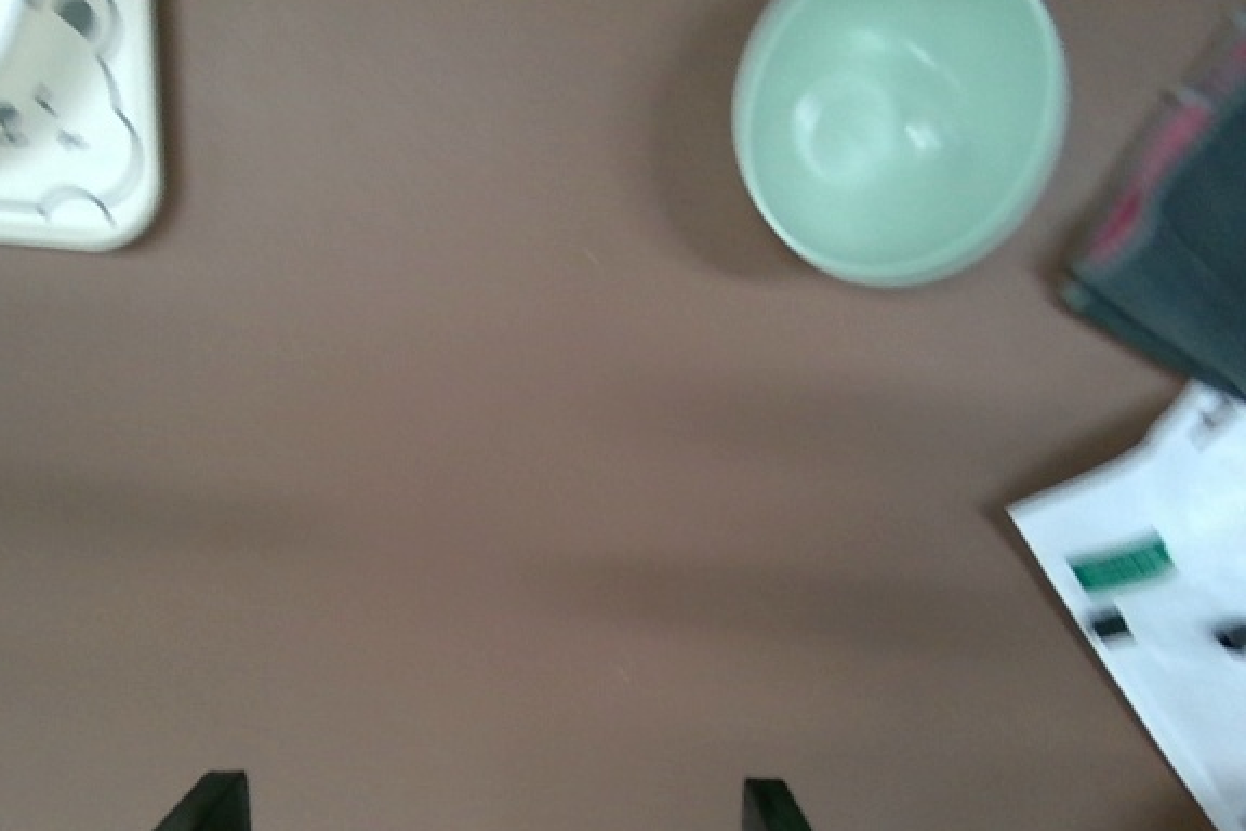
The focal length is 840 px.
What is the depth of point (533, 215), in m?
0.381
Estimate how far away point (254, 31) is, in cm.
36.0
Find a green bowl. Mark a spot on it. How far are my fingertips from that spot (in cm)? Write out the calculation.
Where the fingertips would meet: at (504, 797), depth: about 16.4 cm
Green bowl: at (903, 98), depth: about 35.2 cm
Ahead = object depth - fingertip depth = 35.2 - 16.4 = 18.8 cm
Right of the fingertips: about 15.6 cm
Down from the fingertips: about -22.7 cm
Distance = sqrt(ahead^2 + right^2 + down^2) = sqrt(18.8^2 + 15.6^2 + (-22.7)^2) = 33.3 cm
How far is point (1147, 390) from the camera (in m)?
0.399
